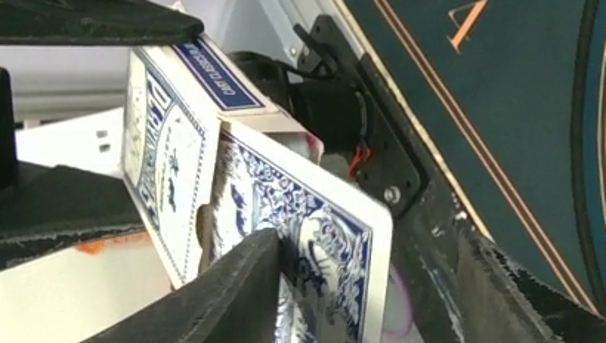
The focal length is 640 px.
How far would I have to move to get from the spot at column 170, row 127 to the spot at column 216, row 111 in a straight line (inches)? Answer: About 1.3 in.
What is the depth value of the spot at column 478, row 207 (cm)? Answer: About 44.9 cm.
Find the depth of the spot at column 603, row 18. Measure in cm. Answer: About 34.2 cm.
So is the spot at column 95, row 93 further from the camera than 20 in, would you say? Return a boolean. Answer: True
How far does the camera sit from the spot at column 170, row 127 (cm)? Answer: About 19.7 cm.
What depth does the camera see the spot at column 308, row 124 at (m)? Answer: About 0.507 m.
